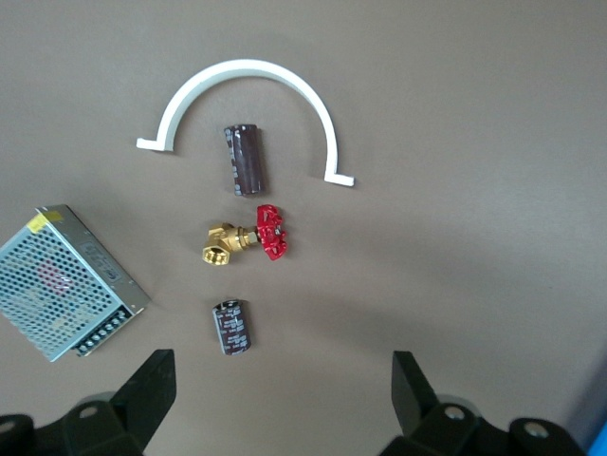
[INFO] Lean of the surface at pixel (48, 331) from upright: 86 deg
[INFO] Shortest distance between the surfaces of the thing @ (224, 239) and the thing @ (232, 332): 4.2cm
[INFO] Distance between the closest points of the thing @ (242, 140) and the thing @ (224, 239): 1.2cm
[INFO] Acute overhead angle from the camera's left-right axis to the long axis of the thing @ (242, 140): 82 deg
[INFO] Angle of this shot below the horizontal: 81 deg
